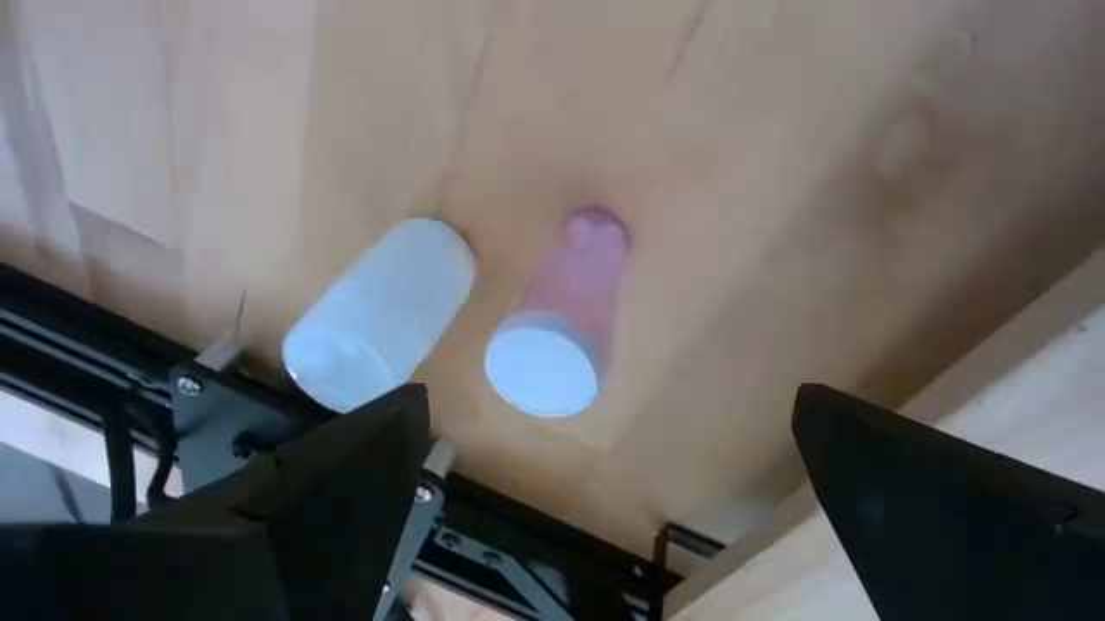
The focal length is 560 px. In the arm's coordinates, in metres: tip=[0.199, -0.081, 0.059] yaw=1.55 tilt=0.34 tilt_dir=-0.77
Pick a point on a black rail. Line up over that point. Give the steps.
Black rail: pixel (537, 516)
Going straight down, the gripper lands at: (625, 345)
Gap right in the picture: about -0.040 m
Gap up in the picture: about -0.153 m
Picture right, in the arm's axes = (cos(yaw), sin(yaw)) = (cos(1.55), sin(1.55)) = (0.021, 1.000)
Picture up, in the arm's axes = (-sin(yaw), cos(yaw)) = (-1.000, 0.021)
Move = gap right * picture right + gap up * picture up = -0.040 * (0.021, 1.000) + (-0.153) * (-1.000, 0.021) = (0.152, -0.043) m
New position = tip + move = (0.199, -0.081) + (0.152, -0.043) = (0.351, -0.124) m
Distance to move = sqrt(0.152^2 + (-0.043)^2) = 0.158 m
Lined up before moving (within 0.02 m)? 0.158 >= 0.02, so no
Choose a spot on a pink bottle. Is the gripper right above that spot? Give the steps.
Pink bottle: pixel (561, 325)
Going straight down, the gripper lands at: (625, 345)
Gap right in the picture: about -0.013 m
Gap up in the picture: about 0.008 m
Picture right, in the arm's axes = (cos(yaw), sin(yaw)) = (cos(1.55), sin(1.55)) = (0.021, 1.000)
Picture up, in the arm's axes = (-sin(yaw), cos(yaw)) = (-1.000, 0.021)
Move = gap right * picture right + gap up * picture up = -0.013 * (0.021, 1.000) + 0.008 * (-1.000, 0.021) = (-0.008, -0.013) m
New position = tip + move = (0.199, -0.081) + (-0.008, -0.013) = (0.191, -0.094) m
Distance to move = sqrt((-0.008)^2 + (-0.013)^2) = 0.015 m
Lined up (within 0.02 m)? 0.015 < 0.02, so yes
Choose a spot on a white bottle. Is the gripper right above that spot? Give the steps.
White bottle: pixel (382, 325)
Going straight down, the gripper lands at: (625, 345)
Gap right in the picture: about -0.063 m
Gap up in the picture: about -0.007 m (measured parallel to the ground, though from here the point appears above the landing spot)
Picture right, in the arm's axes = (cos(yaw), sin(yaw)) = (cos(1.55), sin(1.55)) = (0.021, 1.000)
Picture up, in the arm's axes = (-sin(yaw), cos(yaw)) = (-1.000, 0.021)
Move = gap right * picture right + gap up * picture up = -0.063 * (0.021, 1.000) + (-0.007) * (-1.000, 0.021) = (0.006, -0.063) m
New position = tip + move = (0.199, -0.081) + (0.006, -0.063) = (0.205, -0.144) m
Distance to move = sqrt(0.006^2 + (-0.063)^2) = 0.063 m
Lined up (within 0.02 m)? 0.063 >= 0.02, so no
